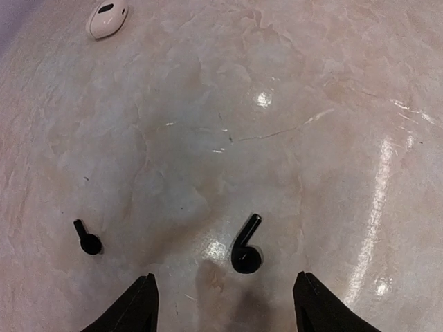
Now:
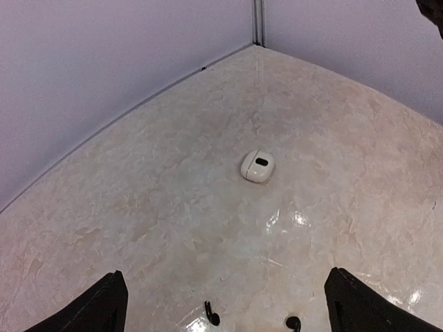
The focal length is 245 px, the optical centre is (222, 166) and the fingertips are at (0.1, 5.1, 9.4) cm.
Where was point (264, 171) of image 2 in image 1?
[111, 15]
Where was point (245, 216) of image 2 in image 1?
[100, 78]
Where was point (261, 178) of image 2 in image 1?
[111, 25]
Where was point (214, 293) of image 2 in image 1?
[83, 203]
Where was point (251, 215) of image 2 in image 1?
[108, 73]
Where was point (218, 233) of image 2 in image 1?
[73, 118]
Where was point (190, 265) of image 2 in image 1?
[53, 181]
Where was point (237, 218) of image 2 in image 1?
[92, 88]
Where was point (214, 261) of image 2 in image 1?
[75, 158]
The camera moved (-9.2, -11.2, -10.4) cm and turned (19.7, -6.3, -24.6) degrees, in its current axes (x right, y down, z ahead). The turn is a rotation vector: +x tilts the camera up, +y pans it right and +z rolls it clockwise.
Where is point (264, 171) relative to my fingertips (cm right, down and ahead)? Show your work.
Match in image 1: (111, 15)
Lens distortion: too large to triangulate
Depth ≈ 35.3 cm
Right of the camera = (x - centre x) * depth / focal length = (264 - 222) * 35.3 / 245 = 6.1 cm
Down from the camera = (y - centre y) * depth / focal length = (171 - 166) * 35.3 / 245 = 0.7 cm
From the fingertips = (right, down, depth) - fingertips = (6.1, 0.7, 35.3) - (0.1, 5.1, 9.4) = (6.0, -4.4, 25.9) cm
Between the fingers? no
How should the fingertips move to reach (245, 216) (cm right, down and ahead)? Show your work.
Match in image 1: (100, 78)
Lens distortion: too large to triangulate
Depth ≈ 33.2 cm
Right of the camera = (x - centre x) * depth / focal length = (245 - 222) * 33.2 / 245 = 3.1 cm
Down from the camera = (y - centre y) * depth / focal length = (216 - 166) * 33.2 / 245 = 6.8 cm
From the fingertips = (right, down, depth) - fingertips = (3.1, 6.8, 33.2) - (0.1, 5.1, 9.4) = (3.0, 1.7, 23.8) cm
Between the fingers? no
